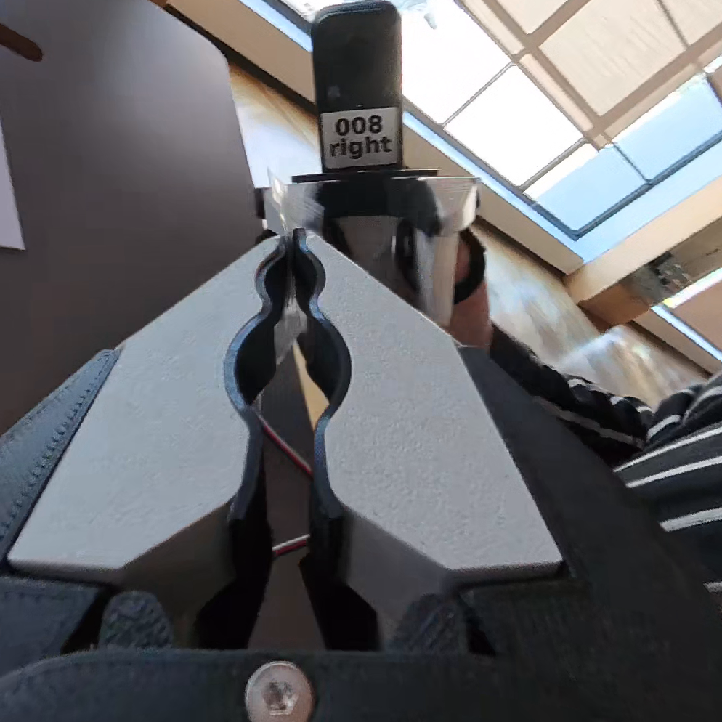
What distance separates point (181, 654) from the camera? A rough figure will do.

6 centimeters or so.

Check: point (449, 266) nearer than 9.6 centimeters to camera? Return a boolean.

false

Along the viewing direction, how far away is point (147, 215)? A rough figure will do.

Somewhere near 30 centimeters.

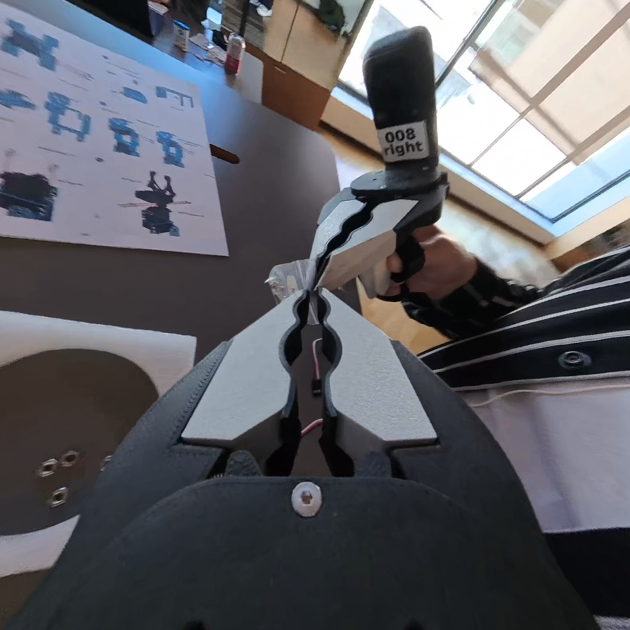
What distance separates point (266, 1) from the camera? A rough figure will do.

263 centimeters or so.

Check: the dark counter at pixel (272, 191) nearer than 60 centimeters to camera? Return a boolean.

true

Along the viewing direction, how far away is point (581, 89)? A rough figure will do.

Somewhere near 300 centimeters.

